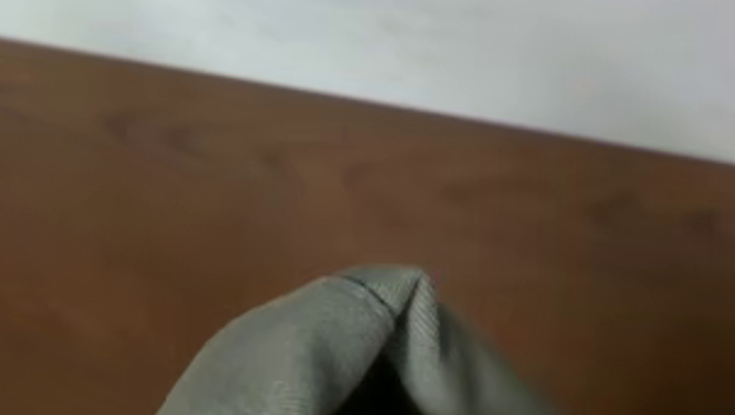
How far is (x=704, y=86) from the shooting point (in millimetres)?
762

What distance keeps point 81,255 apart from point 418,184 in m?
0.350

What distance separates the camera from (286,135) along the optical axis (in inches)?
34.50

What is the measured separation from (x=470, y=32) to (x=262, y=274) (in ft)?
1.023

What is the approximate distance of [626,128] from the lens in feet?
2.720

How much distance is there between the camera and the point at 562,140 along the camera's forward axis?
85.6cm

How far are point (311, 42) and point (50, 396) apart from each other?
44.2 cm

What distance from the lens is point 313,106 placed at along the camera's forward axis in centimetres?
90.2

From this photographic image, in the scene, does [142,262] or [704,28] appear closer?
[704,28]

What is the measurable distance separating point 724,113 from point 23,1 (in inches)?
31.52

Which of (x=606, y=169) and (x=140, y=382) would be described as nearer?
(x=140, y=382)

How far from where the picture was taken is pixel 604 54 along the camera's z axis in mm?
764

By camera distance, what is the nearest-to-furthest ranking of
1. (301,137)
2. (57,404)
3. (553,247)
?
(57,404)
(553,247)
(301,137)

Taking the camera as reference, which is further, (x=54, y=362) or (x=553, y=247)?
(x=553, y=247)

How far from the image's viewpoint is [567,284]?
74.9cm

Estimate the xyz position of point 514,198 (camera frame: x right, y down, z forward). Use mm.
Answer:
(142, -11, 810)

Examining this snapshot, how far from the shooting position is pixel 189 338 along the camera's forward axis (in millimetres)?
725

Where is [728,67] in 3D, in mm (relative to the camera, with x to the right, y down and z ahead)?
(322, -128, 739)

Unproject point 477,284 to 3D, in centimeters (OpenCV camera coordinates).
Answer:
(9.7, 6.8, 75.2)

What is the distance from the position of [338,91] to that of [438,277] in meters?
0.262

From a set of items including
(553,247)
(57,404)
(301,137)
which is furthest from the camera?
(301,137)

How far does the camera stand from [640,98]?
0.793 meters

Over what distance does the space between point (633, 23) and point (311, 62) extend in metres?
0.336
